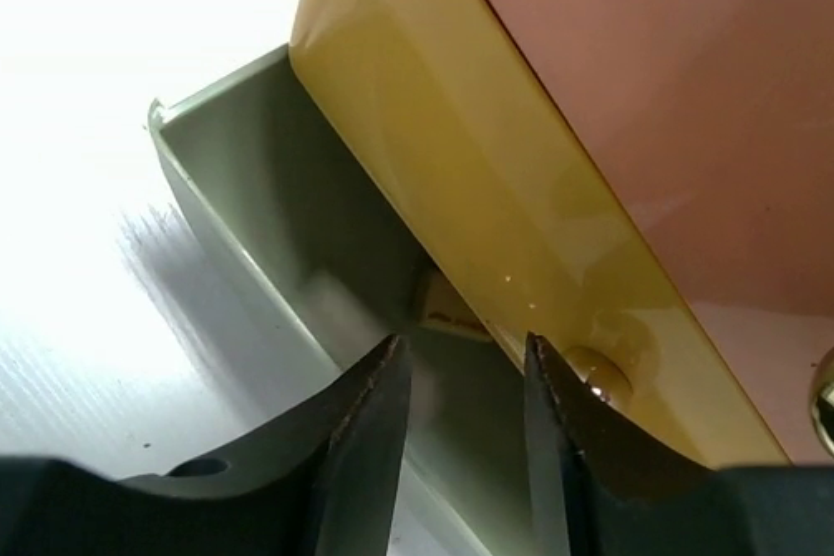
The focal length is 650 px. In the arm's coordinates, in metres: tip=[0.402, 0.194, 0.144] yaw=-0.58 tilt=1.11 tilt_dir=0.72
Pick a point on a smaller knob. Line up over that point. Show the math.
Smaller knob: at (599, 369)
Where the gripper would land: (325, 362)
Offset right in the picture ≈ 0.027 m
Offset up in the picture ≈ -0.004 m
Picture right, in the arm's axes = (cos(yaw), sin(yaw)) = (cos(-0.58), sin(-0.58)) = (0.836, -0.548)
Picture up, in the arm's axes = (-sin(yaw), cos(yaw)) = (0.548, 0.836)
Move = offset right × picture right + offset up × picture up = 0.027 × (0.836, -0.548) + (-0.004) × (0.548, 0.836) = (0.020, -0.018) m
Target = tip + move = (0.402, 0.194) + (0.020, -0.018) = (0.422, 0.176) m
Distance to move = √(0.020² + (-0.018)²) = 0.027 m
Lined up to begin with (within 0.02 m)? 0.027 ≥ 0.02, so no
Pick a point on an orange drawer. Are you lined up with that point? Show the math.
Orange drawer: at (708, 72)
Where the gripper would land: (325, 362)
Offset right in the picture ≈ -0.001 m
Offset up in the picture ≈ 0.036 m
Picture right, in the arm's axes = (cos(yaw), sin(yaw)) = (cos(-0.58), sin(-0.58)) = (0.836, -0.548)
Picture up, in the arm's axes = (-sin(yaw), cos(yaw)) = (0.548, 0.836)
Move = offset right × picture right + offset up × picture up = -0.001 × (0.836, -0.548) + 0.036 × (0.548, 0.836) = (0.019, 0.031) m
Target = tip + move = (0.402, 0.194) + (0.019, 0.031) = (0.421, 0.225) m
Distance to move = √(0.019² + 0.031²) = 0.036 m
Lined up (within 0.02 m)? 0.036 ≥ 0.02, so no
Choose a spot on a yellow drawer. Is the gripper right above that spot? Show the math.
Yellow drawer: at (461, 153)
Where the gripper would land: (325, 362)
Offset right in the picture ≈ -0.010 m, after correcting for the viewing angle (in raw pixels, the point is right of the landing spot)
Offset up in the picture ≈ 0.040 m
Picture right, in the arm's axes = (cos(yaw), sin(yaw)) = (cos(-0.58), sin(-0.58)) = (0.836, -0.548)
Picture up, in the arm's axes = (-sin(yaw), cos(yaw)) = (0.548, 0.836)
Move = offset right × picture right + offset up × picture up = -0.010 × (0.836, -0.548) + 0.040 × (0.548, 0.836) = (0.014, 0.039) m
Target = tip + move = (0.402, 0.194) + (0.014, 0.039) = (0.416, 0.233) m
Distance to move = √(0.014² + 0.039²) = 0.041 m
Lined up (within 0.02 m)? 0.041 ≥ 0.02, so no
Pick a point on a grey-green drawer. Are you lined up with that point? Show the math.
Grey-green drawer: at (244, 188)
Where the gripper would land: (325, 362)
Offset right in the picture ≈ -0.046 m
Offset up in the picture ≈ 0.041 m
Picture right, in the arm's axes = (cos(yaw), sin(yaw)) = (cos(-0.58), sin(-0.58)) = (0.836, -0.548)
Picture up, in the arm's axes = (-sin(yaw), cos(yaw)) = (0.548, 0.836)
Move = offset right × picture right + offset up × picture up = -0.046 × (0.836, -0.548) + 0.041 × (0.548, 0.836) = (-0.016, 0.059) m
Target = tip + move = (0.402, 0.194) + (-0.016, 0.059) = (0.386, 0.253) m
Distance to move = √((-0.016)² + 0.059²) = 0.061 m
Lined up (within 0.02 m)? 0.061 ≥ 0.02, so no
